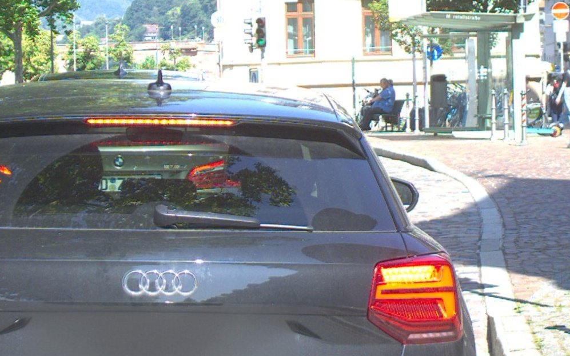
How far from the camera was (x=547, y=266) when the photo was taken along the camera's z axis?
1461cm

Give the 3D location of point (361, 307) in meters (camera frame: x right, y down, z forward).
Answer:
(0.19, 0.32, 4.94)

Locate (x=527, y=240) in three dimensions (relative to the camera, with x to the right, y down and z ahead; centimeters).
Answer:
(204, 52, 1667)

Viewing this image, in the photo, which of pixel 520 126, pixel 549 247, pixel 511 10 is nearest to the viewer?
pixel 549 247

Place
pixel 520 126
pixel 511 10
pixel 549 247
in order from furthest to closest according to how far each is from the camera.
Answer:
pixel 511 10 > pixel 520 126 > pixel 549 247

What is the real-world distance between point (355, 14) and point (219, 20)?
15.7 feet

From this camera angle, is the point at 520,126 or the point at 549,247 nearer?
the point at 549,247

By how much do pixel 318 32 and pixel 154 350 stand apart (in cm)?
6441

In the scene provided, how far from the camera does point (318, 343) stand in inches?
193

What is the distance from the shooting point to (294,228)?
5.33 metres

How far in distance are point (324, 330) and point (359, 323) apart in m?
0.23

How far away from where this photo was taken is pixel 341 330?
4.94 metres

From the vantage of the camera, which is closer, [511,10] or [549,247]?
[549,247]

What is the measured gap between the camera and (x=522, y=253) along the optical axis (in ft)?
51.2

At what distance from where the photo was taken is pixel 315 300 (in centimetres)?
508

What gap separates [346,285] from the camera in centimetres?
497

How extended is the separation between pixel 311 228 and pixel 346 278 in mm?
333

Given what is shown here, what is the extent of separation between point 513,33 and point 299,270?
1388 inches

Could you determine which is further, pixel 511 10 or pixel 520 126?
pixel 511 10

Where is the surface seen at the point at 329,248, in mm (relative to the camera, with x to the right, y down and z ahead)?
(113, 182, 5087)

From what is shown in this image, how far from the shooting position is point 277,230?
18.1 feet

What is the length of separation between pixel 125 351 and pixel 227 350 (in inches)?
10.2

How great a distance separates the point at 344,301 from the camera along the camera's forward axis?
506cm
